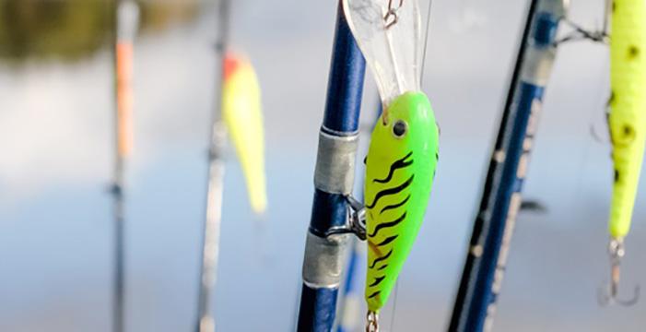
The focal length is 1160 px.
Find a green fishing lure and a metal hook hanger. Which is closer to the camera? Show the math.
Green fishing lure: pixel (398, 188), depth ≈ 33.3 cm
Metal hook hanger: pixel (615, 278), depth ≈ 47.9 cm
Compare the depths: 33.3 < 47.9
Closer: green fishing lure
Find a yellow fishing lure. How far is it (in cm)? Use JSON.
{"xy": [246, 125], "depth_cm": 62.8}
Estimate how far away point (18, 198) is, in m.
0.715
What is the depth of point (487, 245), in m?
0.484
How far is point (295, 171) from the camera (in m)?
0.669
